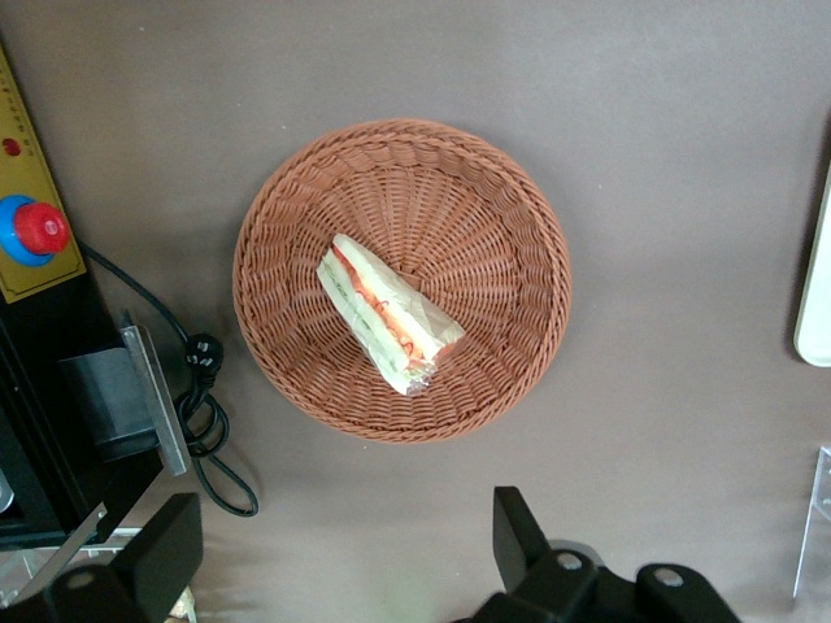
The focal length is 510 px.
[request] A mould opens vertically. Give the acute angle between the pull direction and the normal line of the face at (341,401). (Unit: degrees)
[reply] 47 degrees.
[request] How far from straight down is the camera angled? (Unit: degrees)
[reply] 19 degrees.
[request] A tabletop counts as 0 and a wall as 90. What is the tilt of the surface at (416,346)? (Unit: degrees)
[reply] 36 degrees.
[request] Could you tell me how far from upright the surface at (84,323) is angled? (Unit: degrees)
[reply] 4 degrees.
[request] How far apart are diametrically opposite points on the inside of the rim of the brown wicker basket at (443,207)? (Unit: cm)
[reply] 27.3 centimeters.
